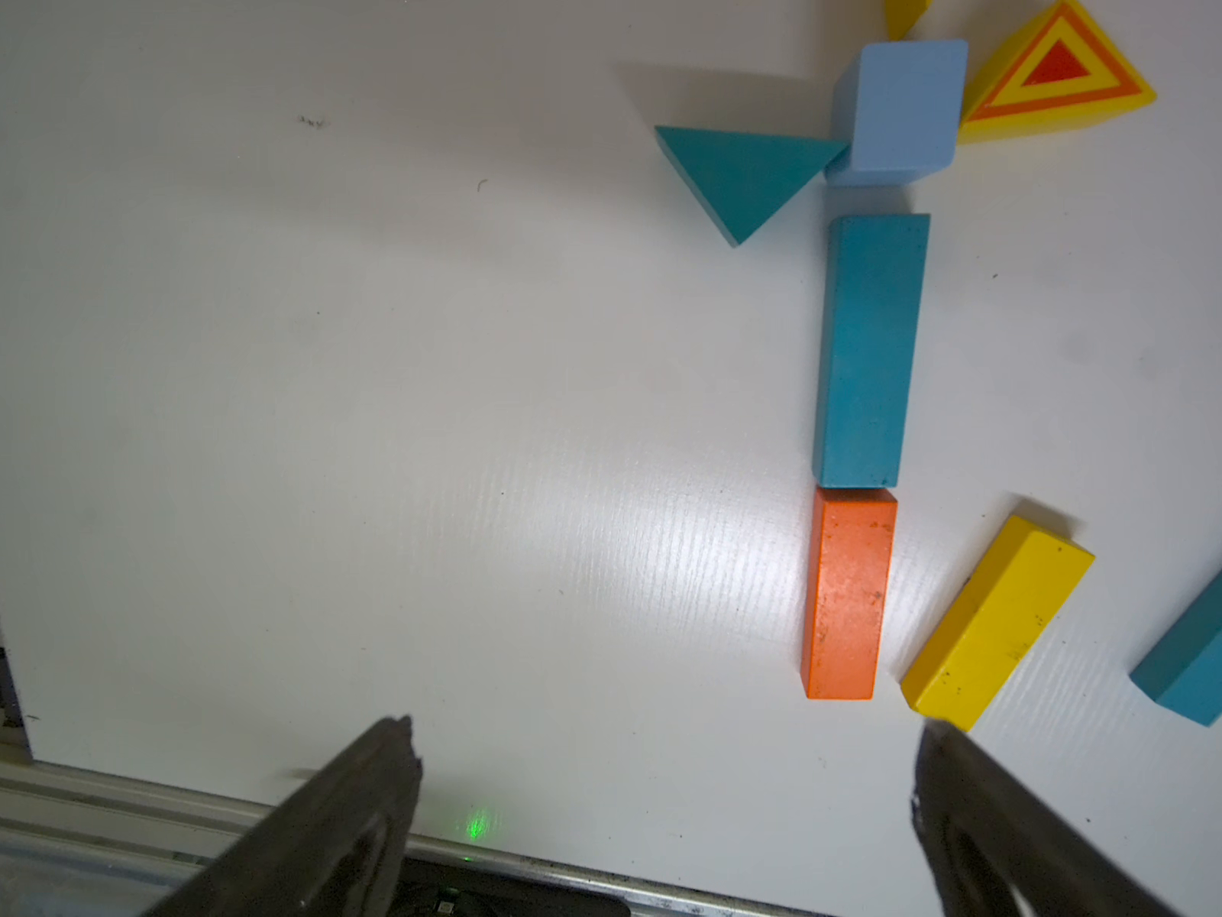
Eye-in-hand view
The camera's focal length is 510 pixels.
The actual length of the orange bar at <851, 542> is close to 91 millimetres.
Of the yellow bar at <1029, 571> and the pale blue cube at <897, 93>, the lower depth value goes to the pale blue cube.
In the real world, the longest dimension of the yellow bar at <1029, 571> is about 90 millimetres.
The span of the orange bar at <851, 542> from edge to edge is 31 millimetres.
